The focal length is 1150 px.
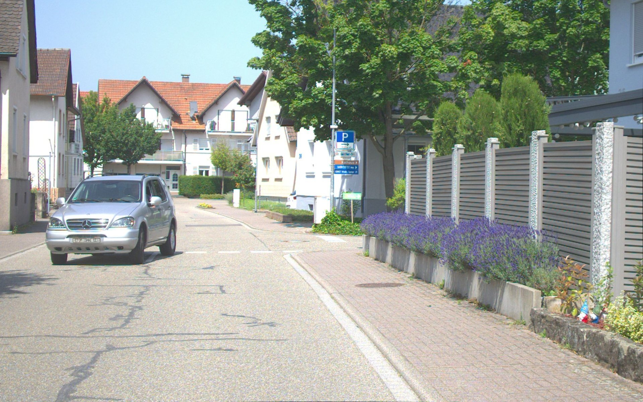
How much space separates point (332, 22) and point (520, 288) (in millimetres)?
28324

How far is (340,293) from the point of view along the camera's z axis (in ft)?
53.6

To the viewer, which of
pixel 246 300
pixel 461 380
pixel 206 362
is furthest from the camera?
pixel 246 300

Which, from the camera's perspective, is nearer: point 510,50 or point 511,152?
point 511,152

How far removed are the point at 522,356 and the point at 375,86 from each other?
1101 inches

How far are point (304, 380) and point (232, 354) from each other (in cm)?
157

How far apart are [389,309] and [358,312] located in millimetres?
528

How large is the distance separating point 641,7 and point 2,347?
17029 millimetres

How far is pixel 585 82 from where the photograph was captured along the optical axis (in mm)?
39217

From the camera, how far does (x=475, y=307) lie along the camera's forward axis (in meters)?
14.2

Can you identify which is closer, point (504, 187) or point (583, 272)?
point (583, 272)

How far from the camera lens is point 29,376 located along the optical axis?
9384 millimetres

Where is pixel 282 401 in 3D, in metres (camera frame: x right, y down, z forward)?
(-0.27, 1.47, 8.33)

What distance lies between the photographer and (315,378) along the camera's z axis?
9.32 meters

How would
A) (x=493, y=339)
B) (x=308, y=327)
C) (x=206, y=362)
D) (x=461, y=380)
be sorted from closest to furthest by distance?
(x=461, y=380) < (x=206, y=362) < (x=493, y=339) < (x=308, y=327)

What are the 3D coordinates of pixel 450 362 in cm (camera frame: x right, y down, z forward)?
(114, 142, 994)

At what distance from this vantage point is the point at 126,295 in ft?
53.5

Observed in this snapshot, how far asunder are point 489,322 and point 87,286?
7312mm

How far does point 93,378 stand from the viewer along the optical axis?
931cm

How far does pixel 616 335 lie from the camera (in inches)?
389

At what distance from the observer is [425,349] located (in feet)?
35.3

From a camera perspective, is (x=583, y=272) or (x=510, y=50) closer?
(x=583, y=272)

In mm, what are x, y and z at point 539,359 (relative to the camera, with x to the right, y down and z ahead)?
(1923, 1412, 10040)
